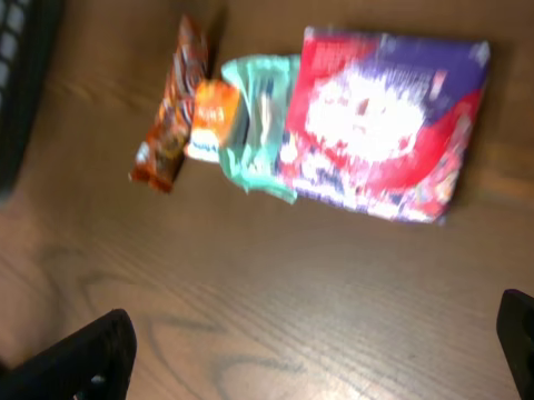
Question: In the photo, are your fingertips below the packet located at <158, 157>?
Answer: yes

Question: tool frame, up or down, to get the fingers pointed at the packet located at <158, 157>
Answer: down

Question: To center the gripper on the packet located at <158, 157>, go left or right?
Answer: left

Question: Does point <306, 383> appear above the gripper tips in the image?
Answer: no

